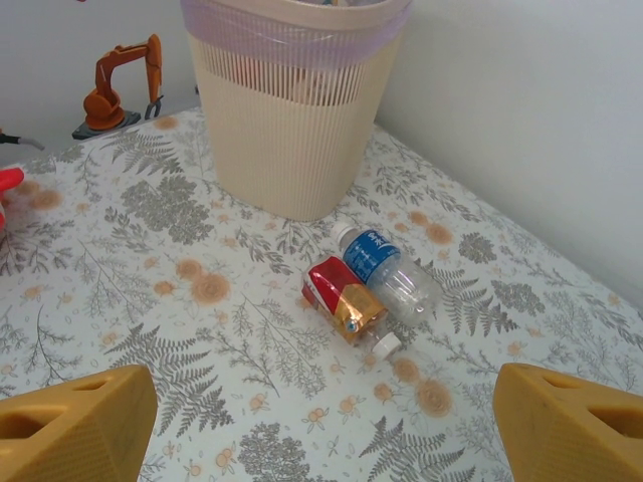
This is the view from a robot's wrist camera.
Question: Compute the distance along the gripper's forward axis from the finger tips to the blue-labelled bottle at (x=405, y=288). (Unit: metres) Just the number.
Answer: 0.316

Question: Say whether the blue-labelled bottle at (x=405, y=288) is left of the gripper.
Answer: No.

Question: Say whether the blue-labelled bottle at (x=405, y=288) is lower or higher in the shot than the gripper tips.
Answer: Higher.

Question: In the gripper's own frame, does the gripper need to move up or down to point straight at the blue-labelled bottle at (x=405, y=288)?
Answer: down

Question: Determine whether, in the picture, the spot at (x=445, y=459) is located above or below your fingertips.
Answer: Below.

